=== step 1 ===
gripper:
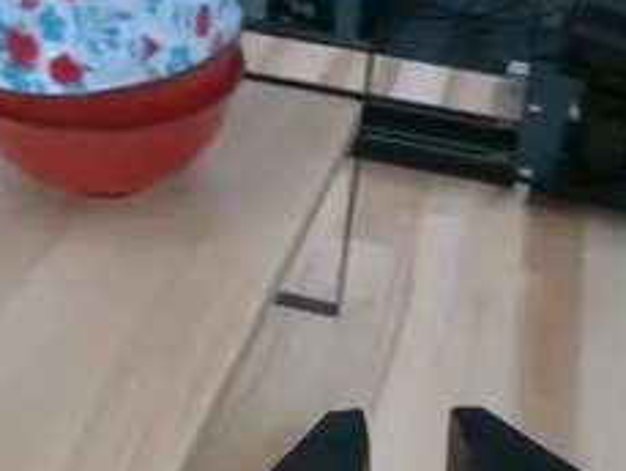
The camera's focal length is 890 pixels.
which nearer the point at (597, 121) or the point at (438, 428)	The point at (438, 428)
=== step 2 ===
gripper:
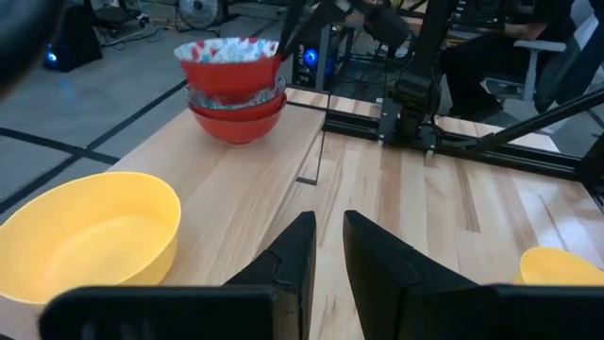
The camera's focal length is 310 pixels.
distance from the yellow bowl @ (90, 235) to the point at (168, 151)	137 mm
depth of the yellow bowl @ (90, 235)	254 mm
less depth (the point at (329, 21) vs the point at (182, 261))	The point at (182, 261)
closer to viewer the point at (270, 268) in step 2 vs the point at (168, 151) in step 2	The point at (270, 268) in step 2
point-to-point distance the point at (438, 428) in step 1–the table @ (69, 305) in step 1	238 mm
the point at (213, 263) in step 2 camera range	252 mm
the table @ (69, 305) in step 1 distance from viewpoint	330 mm
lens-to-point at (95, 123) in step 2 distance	2133 mm
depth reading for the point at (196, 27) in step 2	3940 mm
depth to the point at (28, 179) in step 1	395 mm
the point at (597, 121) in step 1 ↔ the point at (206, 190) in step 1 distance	377 mm
